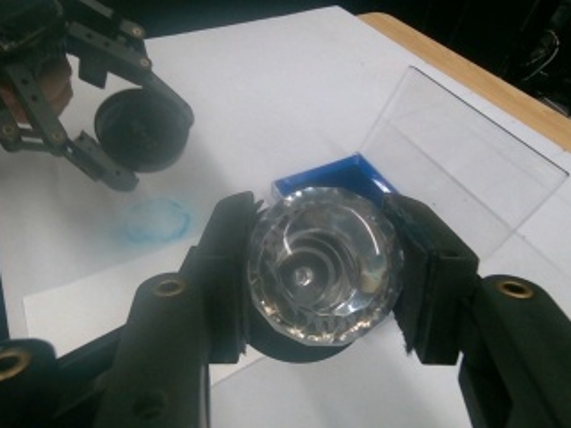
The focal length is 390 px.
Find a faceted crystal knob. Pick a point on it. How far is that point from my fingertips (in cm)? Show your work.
Where the fingertips would meet: pixel (317, 236), depth: about 11.2 cm
Faceted crystal knob: pixel (325, 255), depth: about 8.6 cm
Forward = object depth - fingertip depth = 8.6 - 11.2 = -2.6 cm
Right of the fingertips: about 0.0 cm
Down from the fingertips: about 0.3 cm
Straight-line distance = sqrt(forward^2 + right^2 + down^2) = sqrt((-2.6)^2 + 0.0^2 + 0.3^2) = 2.6 cm
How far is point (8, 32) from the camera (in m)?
0.201
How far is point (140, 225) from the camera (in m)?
0.292
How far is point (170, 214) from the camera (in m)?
0.301
